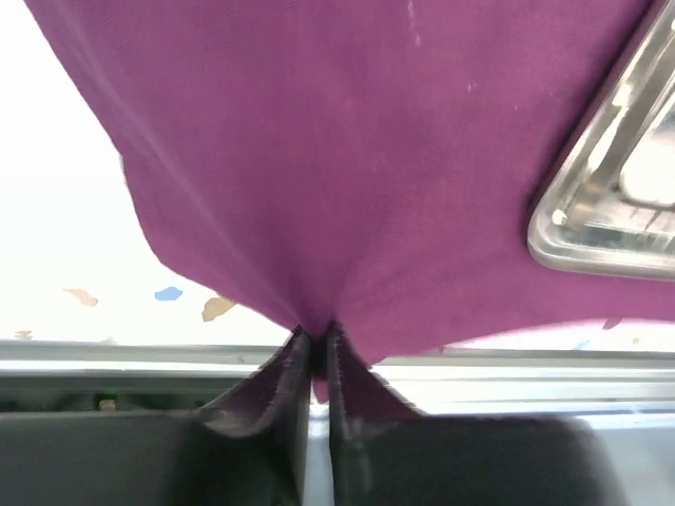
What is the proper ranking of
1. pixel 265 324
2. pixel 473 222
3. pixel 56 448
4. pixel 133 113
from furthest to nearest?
pixel 265 324 → pixel 473 222 → pixel 133 113 → pixel 56 448

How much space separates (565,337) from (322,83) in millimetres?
238

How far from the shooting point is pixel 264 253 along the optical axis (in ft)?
0.592

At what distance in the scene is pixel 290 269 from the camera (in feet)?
0.614

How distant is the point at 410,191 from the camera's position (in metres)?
0.178

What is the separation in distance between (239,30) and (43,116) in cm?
7.7

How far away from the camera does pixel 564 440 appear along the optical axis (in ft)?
0.108

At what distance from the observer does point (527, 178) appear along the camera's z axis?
184 mm

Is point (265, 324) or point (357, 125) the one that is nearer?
point (357, 125)

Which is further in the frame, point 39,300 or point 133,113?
point 39,300

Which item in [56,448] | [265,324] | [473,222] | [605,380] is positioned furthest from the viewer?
[605,380]

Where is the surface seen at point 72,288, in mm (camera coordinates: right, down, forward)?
(-131, 15, 196)

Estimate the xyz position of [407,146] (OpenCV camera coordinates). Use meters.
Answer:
(0.025, -0.044, 0.165)

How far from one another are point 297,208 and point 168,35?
76mm

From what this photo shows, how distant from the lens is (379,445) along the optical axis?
0.106 ft

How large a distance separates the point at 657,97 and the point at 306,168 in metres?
0.147

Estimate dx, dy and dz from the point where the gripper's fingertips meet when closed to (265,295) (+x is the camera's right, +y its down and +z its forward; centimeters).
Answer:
(-2.9, -0.6, 4.6)

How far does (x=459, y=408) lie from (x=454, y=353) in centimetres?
7.1

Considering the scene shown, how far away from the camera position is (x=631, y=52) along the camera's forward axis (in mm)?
153

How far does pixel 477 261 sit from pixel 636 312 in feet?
0.425

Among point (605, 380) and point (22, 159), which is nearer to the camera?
point (22, 159)

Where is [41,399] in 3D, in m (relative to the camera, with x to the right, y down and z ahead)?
(-0.178, 0.084, 0.239)

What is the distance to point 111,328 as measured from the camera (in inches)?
8.58

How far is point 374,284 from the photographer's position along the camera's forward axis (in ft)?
0.677

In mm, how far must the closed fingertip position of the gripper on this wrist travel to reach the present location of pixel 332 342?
32

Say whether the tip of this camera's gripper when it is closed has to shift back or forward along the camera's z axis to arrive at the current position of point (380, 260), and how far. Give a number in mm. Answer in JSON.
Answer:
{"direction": "forward", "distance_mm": 49}

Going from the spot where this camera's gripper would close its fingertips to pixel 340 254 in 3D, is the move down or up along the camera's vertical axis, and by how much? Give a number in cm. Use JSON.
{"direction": "up", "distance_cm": 2.5}
